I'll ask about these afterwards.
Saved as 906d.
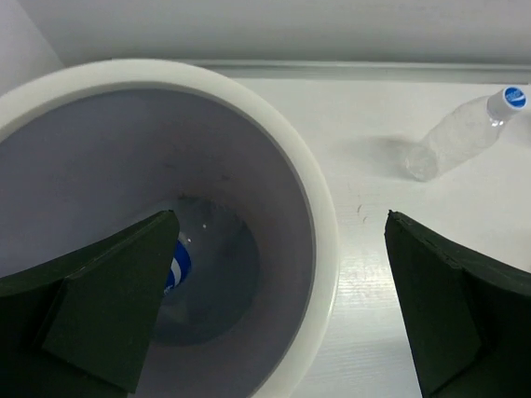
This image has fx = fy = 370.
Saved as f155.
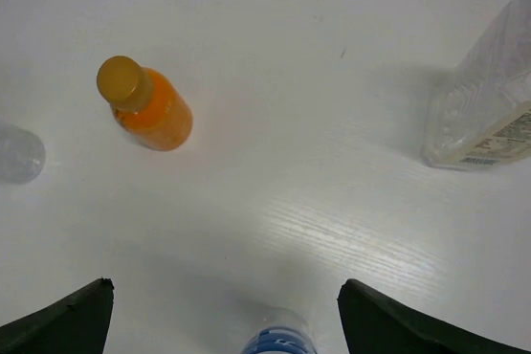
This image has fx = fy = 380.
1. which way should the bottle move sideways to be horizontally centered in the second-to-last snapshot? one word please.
left
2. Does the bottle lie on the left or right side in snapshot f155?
left
